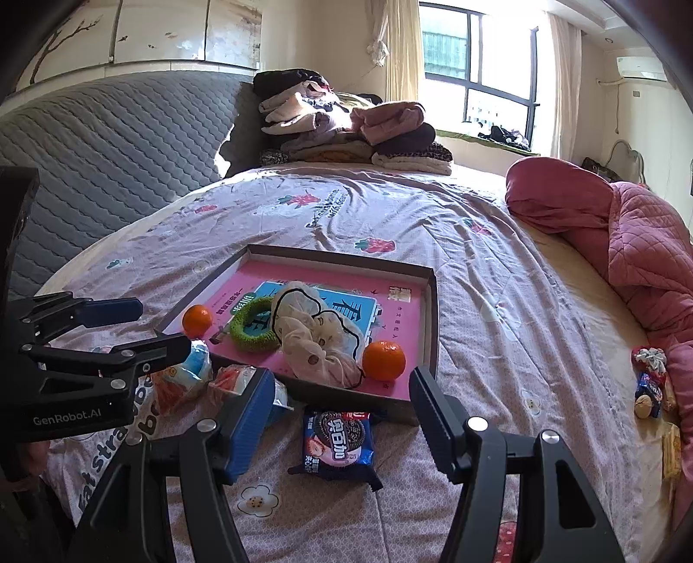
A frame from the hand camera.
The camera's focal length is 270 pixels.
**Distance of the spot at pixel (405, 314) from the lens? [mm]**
326 mm

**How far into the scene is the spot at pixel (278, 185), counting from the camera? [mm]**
774 mm

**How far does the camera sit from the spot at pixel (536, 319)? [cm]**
31.1 cm

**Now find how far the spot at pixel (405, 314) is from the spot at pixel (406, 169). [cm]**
100.4 cm

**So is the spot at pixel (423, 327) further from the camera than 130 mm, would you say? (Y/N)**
Y

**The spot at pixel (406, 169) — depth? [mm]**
1083 mm

